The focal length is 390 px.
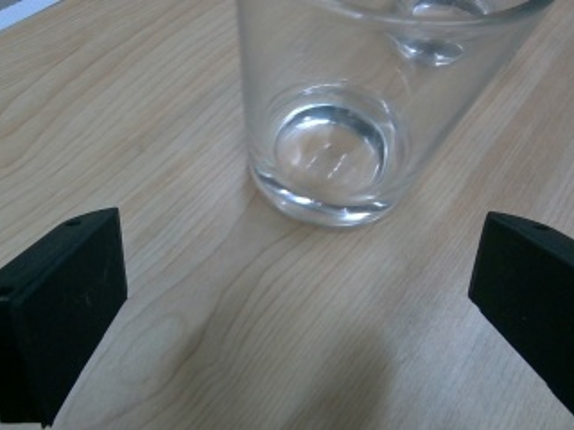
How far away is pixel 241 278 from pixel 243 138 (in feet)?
0.204

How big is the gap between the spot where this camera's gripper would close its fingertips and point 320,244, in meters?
0.030

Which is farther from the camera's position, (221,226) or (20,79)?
(20,79)

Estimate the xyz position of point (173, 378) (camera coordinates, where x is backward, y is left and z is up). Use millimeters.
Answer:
(-114, 34, -49)

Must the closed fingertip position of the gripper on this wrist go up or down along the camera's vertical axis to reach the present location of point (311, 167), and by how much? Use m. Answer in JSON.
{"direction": "up", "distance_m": 0.023}

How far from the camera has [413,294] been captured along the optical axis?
0.136 metres

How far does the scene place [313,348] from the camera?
4.84 inches

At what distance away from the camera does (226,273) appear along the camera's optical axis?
5.22 inches

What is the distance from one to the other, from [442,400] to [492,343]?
2.7cm

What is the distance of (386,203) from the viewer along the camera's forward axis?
146 millimetres

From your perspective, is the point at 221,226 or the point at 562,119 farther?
the point at 562,119

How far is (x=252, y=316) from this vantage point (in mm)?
126

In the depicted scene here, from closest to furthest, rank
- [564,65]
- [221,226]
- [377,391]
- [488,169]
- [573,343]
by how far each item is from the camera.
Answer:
[573,343]
[377,391]
[221,226]
[488,169]
[564,65]

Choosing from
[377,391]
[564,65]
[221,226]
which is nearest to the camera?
[377,391]

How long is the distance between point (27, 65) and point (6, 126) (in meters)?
0.038

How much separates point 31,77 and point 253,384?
0.166 meters

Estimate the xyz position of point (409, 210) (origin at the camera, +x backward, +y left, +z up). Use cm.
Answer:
(-15.2, -4.7, 0.2)

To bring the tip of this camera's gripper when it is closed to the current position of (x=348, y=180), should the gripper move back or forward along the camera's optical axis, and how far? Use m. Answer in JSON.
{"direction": "forward", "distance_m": 0.027}

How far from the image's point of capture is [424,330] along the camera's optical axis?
0.130 m

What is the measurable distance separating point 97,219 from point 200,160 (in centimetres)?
7.6

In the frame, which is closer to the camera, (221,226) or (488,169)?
(221,226)

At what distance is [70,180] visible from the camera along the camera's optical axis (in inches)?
5.70

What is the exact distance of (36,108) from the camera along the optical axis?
161 mm

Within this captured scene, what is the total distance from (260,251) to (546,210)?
11.4cm

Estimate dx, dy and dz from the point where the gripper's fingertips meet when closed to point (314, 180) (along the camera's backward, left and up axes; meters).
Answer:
(-0.029, -0.007, 0.019)

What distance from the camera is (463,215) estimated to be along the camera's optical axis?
0.504 ft

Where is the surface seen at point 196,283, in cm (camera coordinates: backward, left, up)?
(-12.9, 3.1, -2.3)
